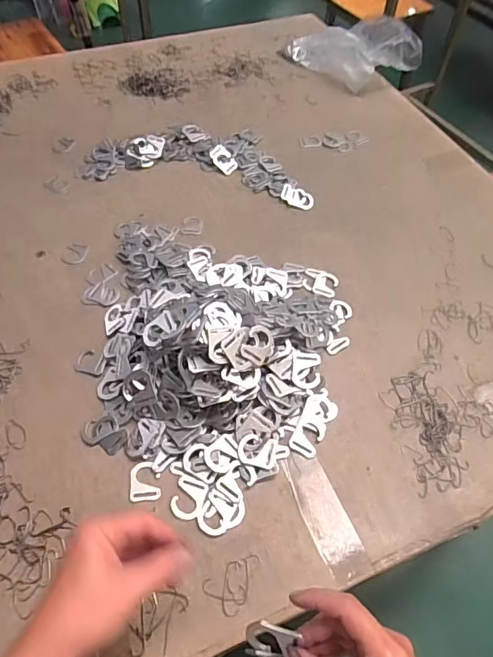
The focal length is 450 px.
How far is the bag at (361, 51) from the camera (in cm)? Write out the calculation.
Edges: (298, 65), (407, 25)
Actual size ~ 26.3 cm
Size in pixels = sqrt((407 - 298)**2 + (65 - 25)**2) = 116 px
Depth = focal length * actual size / size in pixels = 450 * 26.3 / 116 = 102.0 cm
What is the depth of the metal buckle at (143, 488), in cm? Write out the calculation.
Edges: (146, 461), (146, 502)
Actual size ~ 4.7 cm
Size in pixels = 502 - 461 = 41 px
Depth = focal length * actual size / size in pixels = 450 * 4.7 / 41 = 51.6 cm
